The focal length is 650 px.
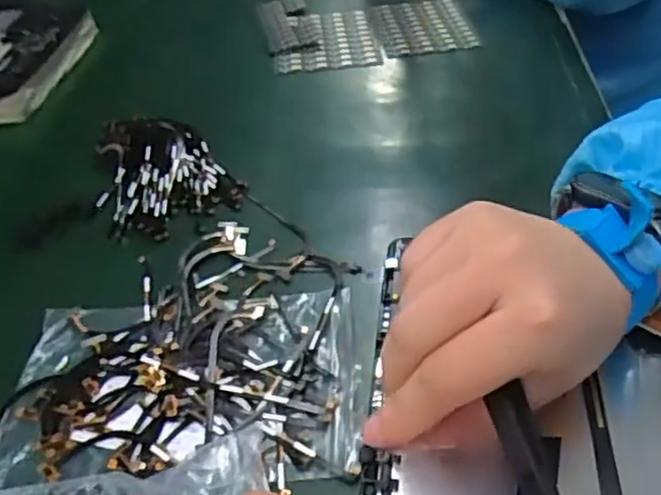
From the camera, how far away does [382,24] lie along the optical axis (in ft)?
1.852

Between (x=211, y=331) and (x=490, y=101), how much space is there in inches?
10.19

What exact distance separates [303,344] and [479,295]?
129 mm

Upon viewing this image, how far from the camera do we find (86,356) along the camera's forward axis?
332 mm

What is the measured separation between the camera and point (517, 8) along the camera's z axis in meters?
0.581

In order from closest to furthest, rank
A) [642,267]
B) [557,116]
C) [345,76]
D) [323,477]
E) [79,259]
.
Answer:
[642,267] < [323,477] < [79,259] < [557,116] < [345,76]

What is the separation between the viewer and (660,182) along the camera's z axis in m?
0.259

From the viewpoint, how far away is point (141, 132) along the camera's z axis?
44.0 cm

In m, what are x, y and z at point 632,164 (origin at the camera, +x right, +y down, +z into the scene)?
(0.133, -0.036, 0.269)

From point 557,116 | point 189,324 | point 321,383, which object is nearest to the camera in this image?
point 321,383

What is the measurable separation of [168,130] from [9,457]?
220 millimetres

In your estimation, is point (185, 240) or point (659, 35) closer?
point (185, 240)

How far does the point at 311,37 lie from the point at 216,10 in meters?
0.144

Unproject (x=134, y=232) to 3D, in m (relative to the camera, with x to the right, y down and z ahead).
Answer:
(-0.107, -0.010, 0.396)

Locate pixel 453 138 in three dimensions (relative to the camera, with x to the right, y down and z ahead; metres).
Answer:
(0.084, -0.074, 0.433)

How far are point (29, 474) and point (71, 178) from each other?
0.681ft

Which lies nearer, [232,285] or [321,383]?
[321,383]

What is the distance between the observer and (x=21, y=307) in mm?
365

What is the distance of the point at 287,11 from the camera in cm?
59.7

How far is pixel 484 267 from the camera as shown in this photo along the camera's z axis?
20.8 centimetres

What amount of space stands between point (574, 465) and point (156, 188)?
0.287 metres

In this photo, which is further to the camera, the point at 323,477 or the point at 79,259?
the point at 79,259

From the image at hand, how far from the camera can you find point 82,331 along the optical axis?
34.1cm
